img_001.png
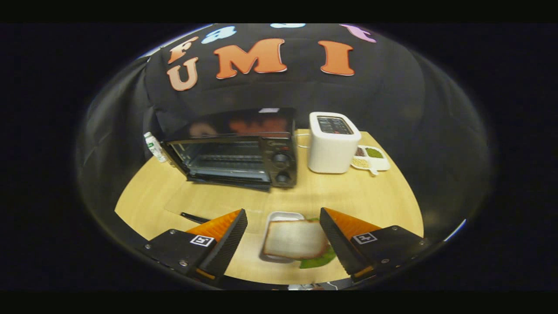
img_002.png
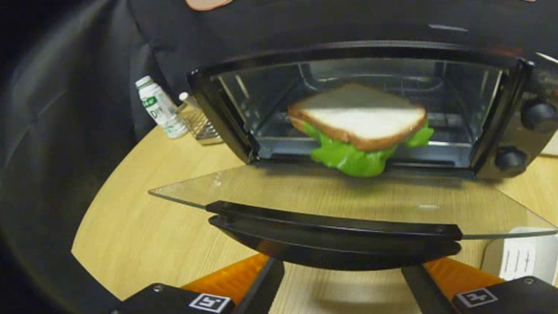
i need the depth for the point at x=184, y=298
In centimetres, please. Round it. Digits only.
8
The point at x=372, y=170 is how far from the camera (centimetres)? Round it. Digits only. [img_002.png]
23
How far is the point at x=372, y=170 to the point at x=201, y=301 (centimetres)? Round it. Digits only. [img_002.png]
21
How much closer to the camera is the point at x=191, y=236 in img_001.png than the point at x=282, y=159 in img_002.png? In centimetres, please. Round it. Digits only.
31
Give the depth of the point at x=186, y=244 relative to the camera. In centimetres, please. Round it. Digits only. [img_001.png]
7
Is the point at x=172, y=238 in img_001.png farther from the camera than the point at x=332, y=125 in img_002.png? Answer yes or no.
no
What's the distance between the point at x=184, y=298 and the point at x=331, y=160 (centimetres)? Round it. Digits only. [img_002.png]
21
